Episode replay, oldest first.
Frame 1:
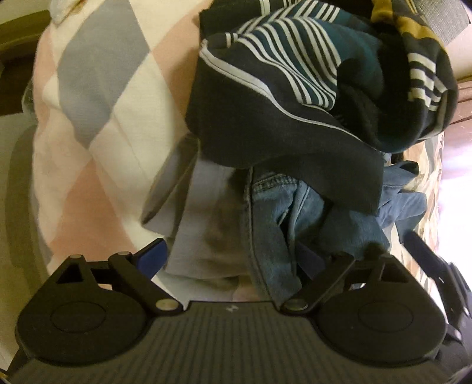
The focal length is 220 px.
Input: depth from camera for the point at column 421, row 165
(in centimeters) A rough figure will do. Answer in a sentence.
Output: Its depth is about 43 centimetres.
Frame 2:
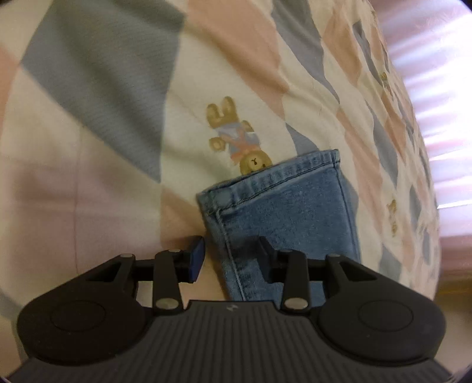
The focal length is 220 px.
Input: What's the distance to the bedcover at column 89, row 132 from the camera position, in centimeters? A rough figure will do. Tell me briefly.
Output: Somewhere near 11 centimetres.
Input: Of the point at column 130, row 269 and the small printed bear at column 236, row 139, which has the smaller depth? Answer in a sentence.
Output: The point at column 130, row 269 is in front.
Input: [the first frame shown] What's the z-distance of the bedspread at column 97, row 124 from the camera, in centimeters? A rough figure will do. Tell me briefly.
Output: Roughly 18 centimetres.
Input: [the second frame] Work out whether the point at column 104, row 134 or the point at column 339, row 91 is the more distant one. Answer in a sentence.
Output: The point at column 339, row 91 lies farther out.
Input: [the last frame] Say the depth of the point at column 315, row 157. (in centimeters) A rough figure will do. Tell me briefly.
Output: Close to 20 centimetres.
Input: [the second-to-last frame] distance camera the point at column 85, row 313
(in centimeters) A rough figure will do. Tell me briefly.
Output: Looks like 5 centimetres.
